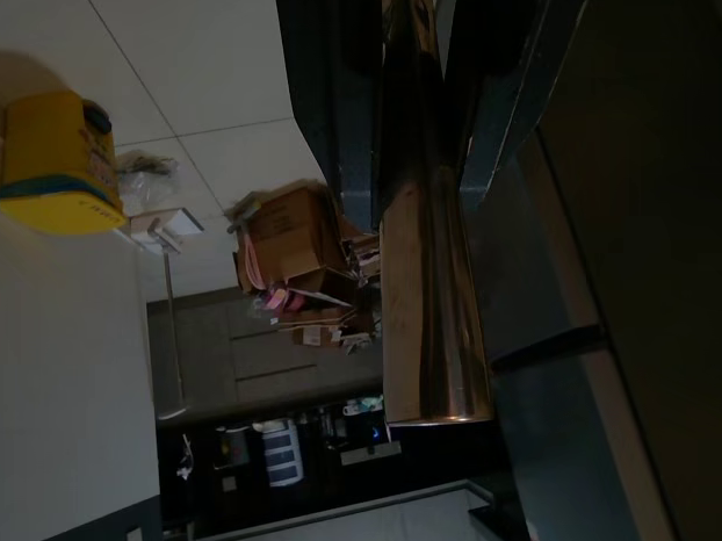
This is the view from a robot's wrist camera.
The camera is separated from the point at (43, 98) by 94.4 cm.
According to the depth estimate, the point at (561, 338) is 71.3 cm from the camera.
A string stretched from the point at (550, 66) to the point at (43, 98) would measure 116.0 cm.
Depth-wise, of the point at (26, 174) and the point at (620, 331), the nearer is the point at (620, 331).
